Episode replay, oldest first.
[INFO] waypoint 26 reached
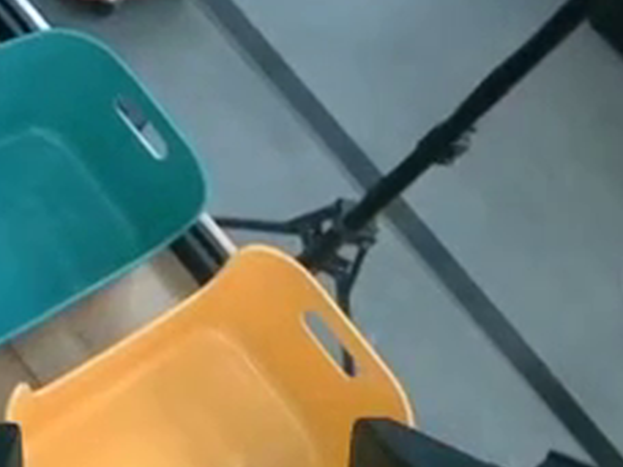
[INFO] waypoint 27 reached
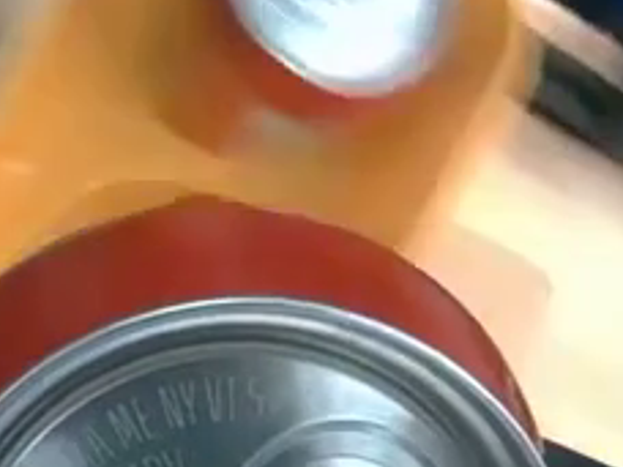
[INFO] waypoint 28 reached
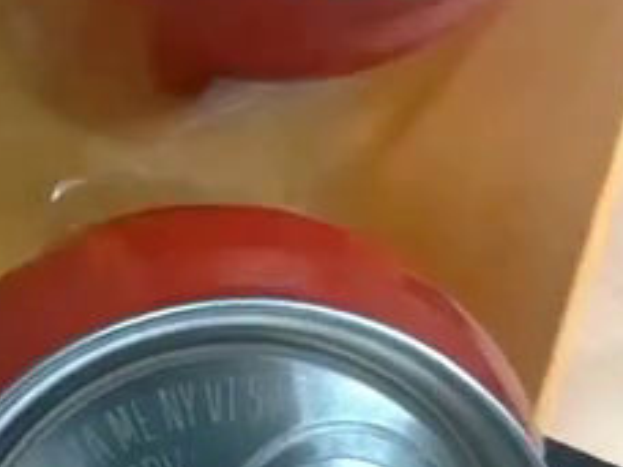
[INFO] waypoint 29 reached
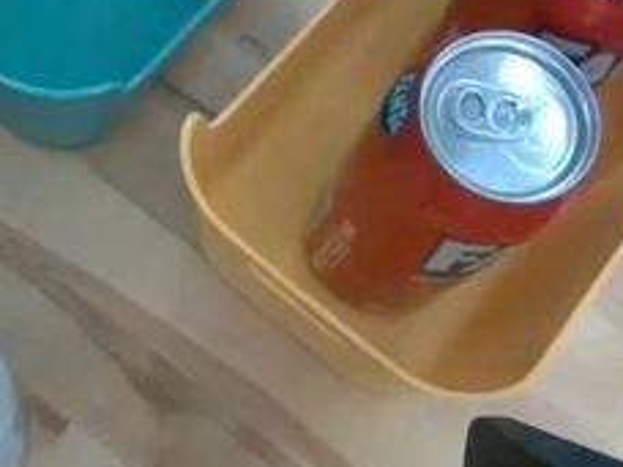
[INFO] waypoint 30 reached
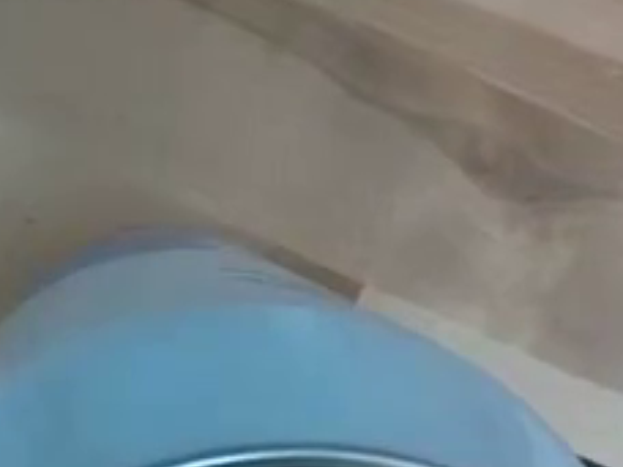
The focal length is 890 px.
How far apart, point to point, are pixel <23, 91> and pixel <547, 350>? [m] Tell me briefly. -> Estimated: 0.11 metres.
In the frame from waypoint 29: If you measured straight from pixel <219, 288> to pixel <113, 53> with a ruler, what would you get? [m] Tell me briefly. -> 0.11 metres or so.
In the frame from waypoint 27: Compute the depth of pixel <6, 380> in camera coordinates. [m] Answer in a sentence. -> It's 0.07 metres away.
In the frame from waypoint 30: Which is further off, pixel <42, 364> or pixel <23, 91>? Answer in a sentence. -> That's pixel <23, 91>.
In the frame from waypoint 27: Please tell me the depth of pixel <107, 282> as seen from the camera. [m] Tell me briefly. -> Somewhere near 0.07 metres.
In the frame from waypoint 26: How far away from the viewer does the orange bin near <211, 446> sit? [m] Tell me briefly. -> Somewhere near 0.51 metres.
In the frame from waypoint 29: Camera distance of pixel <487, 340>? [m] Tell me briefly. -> Approximately 0.36 metres.
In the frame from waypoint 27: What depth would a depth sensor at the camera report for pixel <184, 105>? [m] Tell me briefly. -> Estimated at 0.34 metres.
